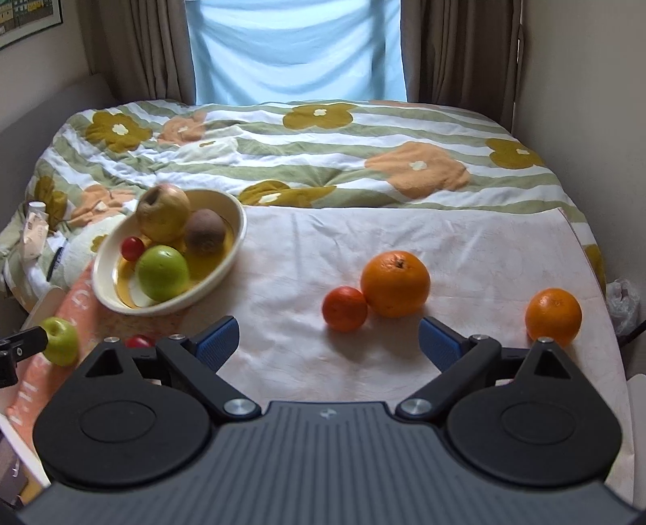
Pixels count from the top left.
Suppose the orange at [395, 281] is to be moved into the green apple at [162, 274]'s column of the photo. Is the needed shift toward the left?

Yes.

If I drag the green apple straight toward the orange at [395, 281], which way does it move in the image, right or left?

Right.

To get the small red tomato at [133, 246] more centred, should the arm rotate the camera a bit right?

No.

